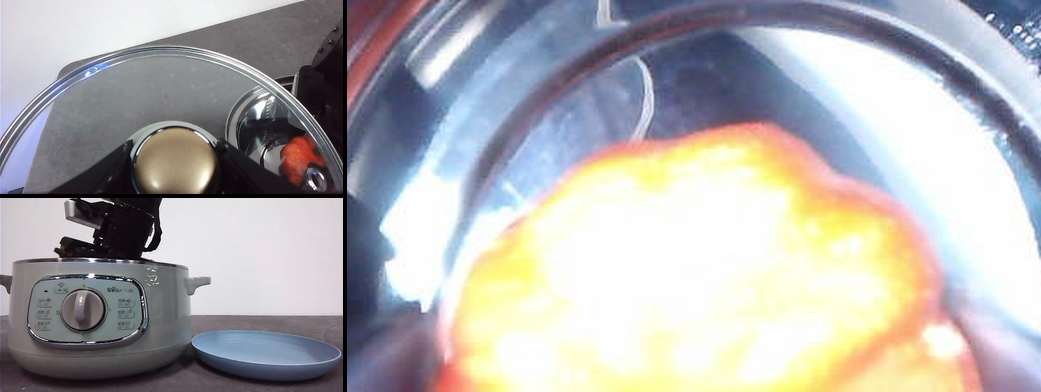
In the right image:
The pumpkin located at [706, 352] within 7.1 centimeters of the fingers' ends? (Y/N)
Y

